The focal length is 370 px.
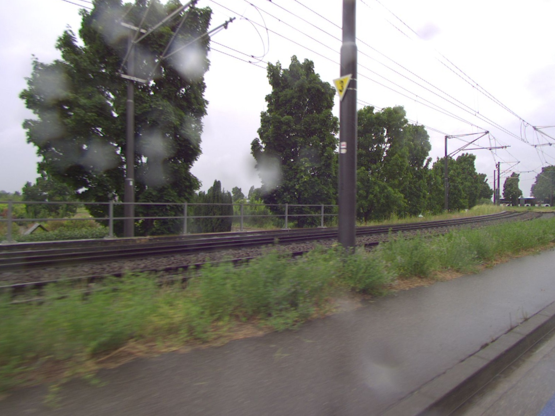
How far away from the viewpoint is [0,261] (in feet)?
26.0

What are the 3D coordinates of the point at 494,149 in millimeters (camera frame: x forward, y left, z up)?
(33343, -19849, 5121)

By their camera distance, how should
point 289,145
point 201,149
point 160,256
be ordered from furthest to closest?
point 289,145 → point 201,149 → point 160,256

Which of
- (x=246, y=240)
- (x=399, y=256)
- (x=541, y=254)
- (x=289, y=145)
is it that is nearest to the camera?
(x=399, y=256)

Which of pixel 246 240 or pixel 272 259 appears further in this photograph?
pixel 246 240

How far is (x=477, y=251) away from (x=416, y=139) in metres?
30.8

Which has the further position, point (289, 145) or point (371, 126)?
point (371, 126)

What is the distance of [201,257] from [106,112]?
8346mm

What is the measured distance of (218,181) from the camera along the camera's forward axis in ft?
93.1

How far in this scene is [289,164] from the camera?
67.6ft

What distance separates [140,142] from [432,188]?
38.1 meters

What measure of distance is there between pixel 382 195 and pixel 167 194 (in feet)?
56.6

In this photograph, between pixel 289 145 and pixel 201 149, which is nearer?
pixel 201 149

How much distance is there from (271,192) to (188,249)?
12.2m

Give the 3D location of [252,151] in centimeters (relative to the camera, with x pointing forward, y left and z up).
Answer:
(2147, 147, 319)

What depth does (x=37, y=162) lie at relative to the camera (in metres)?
13.8

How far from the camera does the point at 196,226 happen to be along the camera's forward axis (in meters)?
30.1

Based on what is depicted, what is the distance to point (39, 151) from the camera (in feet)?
44.1

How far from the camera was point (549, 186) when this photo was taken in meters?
77.0

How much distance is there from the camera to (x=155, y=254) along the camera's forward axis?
338 inches

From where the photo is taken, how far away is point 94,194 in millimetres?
13565

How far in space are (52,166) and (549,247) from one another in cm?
1666

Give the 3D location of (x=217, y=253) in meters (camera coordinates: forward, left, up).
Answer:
(8.98, 1.47, -1.06)
